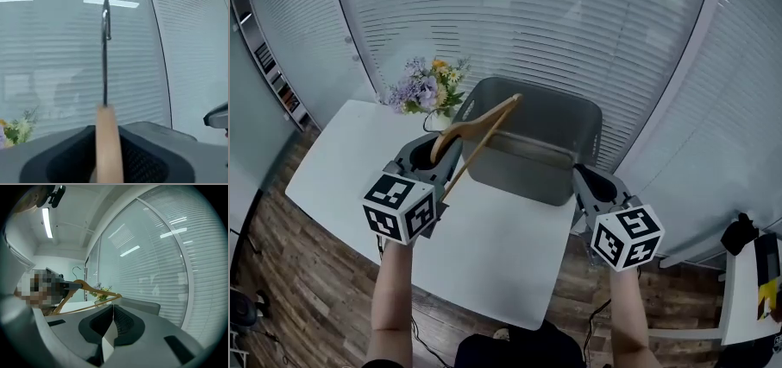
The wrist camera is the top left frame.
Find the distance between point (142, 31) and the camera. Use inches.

about 21.6 inches

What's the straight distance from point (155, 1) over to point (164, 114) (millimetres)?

about 569 millimetres

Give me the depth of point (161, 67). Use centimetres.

about 58.5 centimetres

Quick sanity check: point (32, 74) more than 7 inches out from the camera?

yes

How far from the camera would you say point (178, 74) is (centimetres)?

about 62.8 centimetres

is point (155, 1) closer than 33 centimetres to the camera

no

